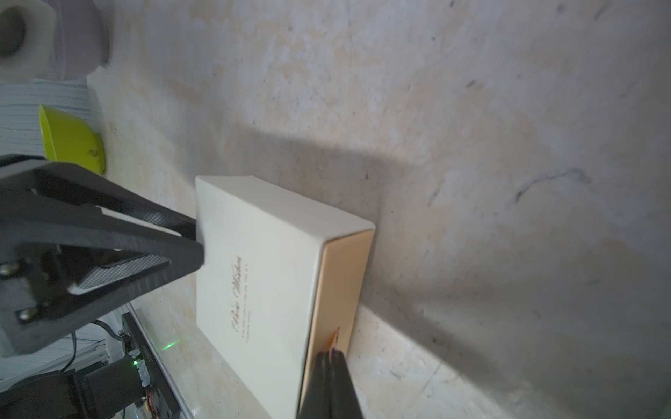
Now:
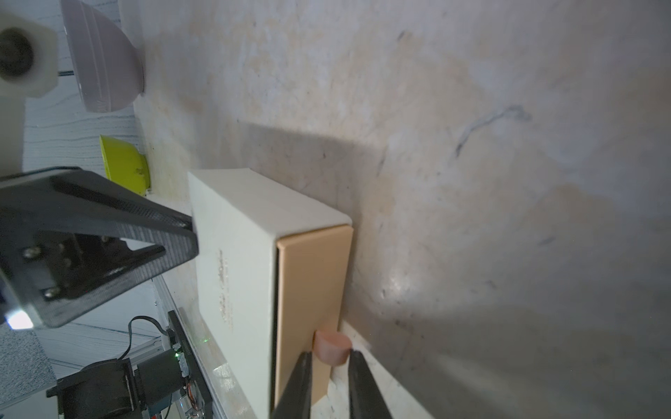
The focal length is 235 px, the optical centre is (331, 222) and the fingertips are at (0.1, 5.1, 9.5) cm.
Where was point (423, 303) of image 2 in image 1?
[464, 325]
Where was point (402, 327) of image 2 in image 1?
[439, 344]
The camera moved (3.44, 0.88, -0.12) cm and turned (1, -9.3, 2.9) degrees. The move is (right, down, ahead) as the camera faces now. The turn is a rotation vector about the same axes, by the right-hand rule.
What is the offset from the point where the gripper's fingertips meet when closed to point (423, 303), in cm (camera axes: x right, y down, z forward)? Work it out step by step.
Match in image 1: (464, 325)
Lens distortion: small
With the camera's turn undone = (464, 325) rotated by (-1, 9.3, -2.9) degrees = (528, 334)
Parallax in x = 528 − 423 = 105 px
Pixels from centre = 528 − 331 = 197 px
Depth = (focal length × move right − pixels from centre × move ahead) / parallax = (235 × 3.44 − 197 × (-0.12)) / 105 = (808.4 − (-23.64)) / 105 = 832.04 / 105 = 7.9 cm
Right of the camera = (x − centre x) × depth / focal length = (423 − 331) × 7.9 / 235 = 3.1 cm
Down from the camera = (y − centre y) × depth / focal length = (303 − 222) × 7.9 / 235 = 2.7 cm
Offset = (right, down, depth) − fingertips = (3.1, 2.7, 7.9) − (0.1, 5.1, 9.5) = (3.0, -2.4, -1.6) cm
If I closed now, would that point be between the fingertips? no
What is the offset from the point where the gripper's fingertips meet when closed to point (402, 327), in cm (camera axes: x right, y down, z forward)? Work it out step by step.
Match in image 1: (439, 344)
Lens distortion: small
With the camera's turn undone = (439, 344) rotated by (-1, 9.3, -2.9) degrees = (498, 354)
Parallax in x = 498 − 402 = 96 px
Pixels from centre = 498 − 331 = 167 px
Depth = (focal length × move right − pixels from centre × move ahead) / parallax = (235 × 3.44 − 167 × (-0.12)) / 96 = (808.4 − (-20.04)) / 96 = 828.44 / 96 = 8.6 cm
Right of the camera ≈ 2.6 cm
Down from the camera ≈ 3.6 cm
Offset = (right, down, depth) − fingertips = (2.6, 3.6, 8.6) − (0.1, 5.1, 9.5) = (2.5, -1.5, -0.9) cm
If I closed now, would that point be between the fingertips? maybe
